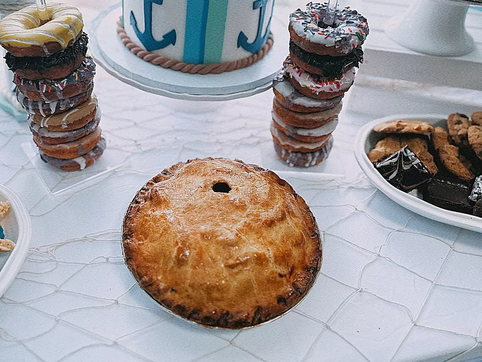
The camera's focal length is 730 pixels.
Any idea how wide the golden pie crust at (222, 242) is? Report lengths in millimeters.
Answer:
The span of the golden pie crust at (222, 242) from edge to edge is 215 mm.
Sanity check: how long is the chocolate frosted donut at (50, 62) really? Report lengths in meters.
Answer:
The physical length of the chocolate frosted donut at (50, 62) comes to roughly 0.088 m.
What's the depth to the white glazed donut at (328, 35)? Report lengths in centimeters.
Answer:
The white glazed donut at (328, 35) is at a depth of 84.8 cm.
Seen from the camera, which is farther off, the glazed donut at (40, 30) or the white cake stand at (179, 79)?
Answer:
Given the glazed donut at (40, 30) and the white cake stand at (179, 79), the farther one from the lens is the white cake stand.
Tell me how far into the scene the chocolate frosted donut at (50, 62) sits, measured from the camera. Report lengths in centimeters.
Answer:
The depth of the chocolate frosted donut at (50, 62) is 83.3 cm.
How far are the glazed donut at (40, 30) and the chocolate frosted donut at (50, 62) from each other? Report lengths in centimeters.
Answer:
The glazed donut at (40, 30) and the chocolate frosted donut at (50, 62) sit about 4.0 cm from each other.
